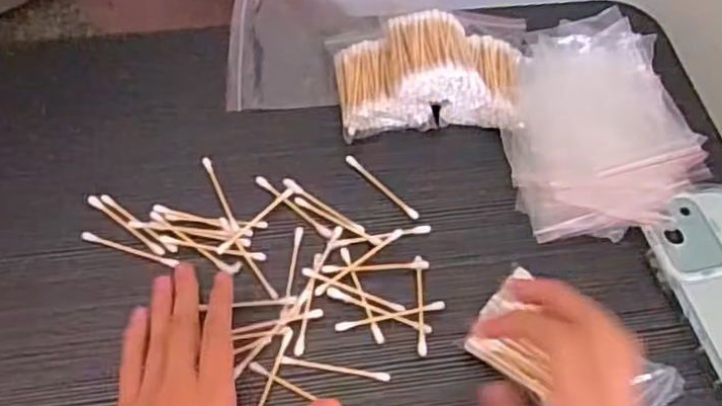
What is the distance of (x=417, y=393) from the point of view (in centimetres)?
40.1

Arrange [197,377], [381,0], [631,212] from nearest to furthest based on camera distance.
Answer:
[197,377], [631,212], [381,0]

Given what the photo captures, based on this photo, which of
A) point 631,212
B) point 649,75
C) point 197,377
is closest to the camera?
point 197,377

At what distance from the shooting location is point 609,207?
1.486 feet

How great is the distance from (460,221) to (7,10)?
1080mm

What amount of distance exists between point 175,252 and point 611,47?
349 mm

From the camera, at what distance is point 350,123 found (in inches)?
19.47

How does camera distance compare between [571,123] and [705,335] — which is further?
[571,123]

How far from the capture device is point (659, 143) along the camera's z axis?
1.559 ft

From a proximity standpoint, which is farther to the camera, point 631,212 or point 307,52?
point 307,52

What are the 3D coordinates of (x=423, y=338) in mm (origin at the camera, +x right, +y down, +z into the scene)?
(38, 84, 417)

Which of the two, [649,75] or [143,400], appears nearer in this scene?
[143,400]

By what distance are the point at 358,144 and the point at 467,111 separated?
0.278 feet

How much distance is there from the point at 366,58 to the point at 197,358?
25.5 centimetres

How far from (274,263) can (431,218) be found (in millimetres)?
111

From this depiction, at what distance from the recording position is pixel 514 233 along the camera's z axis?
449 mm

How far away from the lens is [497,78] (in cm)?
50.1

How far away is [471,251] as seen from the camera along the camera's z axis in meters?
0.45

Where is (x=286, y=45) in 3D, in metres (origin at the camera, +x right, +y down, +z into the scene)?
(-0.060, -0.128, 0.548)

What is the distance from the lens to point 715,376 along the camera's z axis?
16.03 inches

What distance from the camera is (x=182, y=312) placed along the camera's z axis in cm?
40.7

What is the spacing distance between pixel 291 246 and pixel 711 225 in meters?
0.28

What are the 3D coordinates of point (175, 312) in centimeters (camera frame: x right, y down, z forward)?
(-11.2, 6.6, 40.8)
